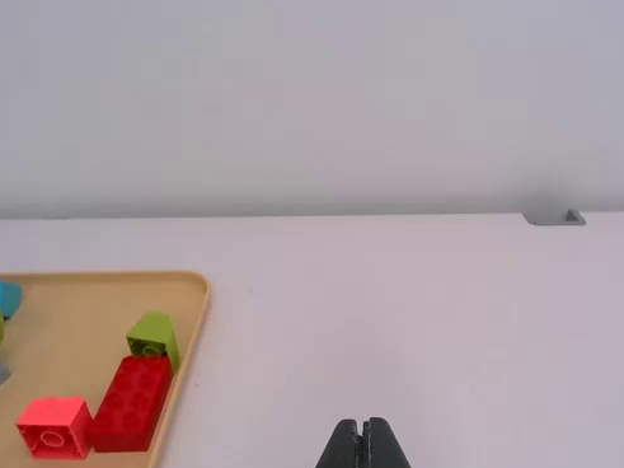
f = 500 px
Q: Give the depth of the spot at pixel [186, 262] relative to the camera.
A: approx. 49.3cm
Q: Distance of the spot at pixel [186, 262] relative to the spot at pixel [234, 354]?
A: approx. 14.6cm
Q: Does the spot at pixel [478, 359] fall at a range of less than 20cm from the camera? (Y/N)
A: N
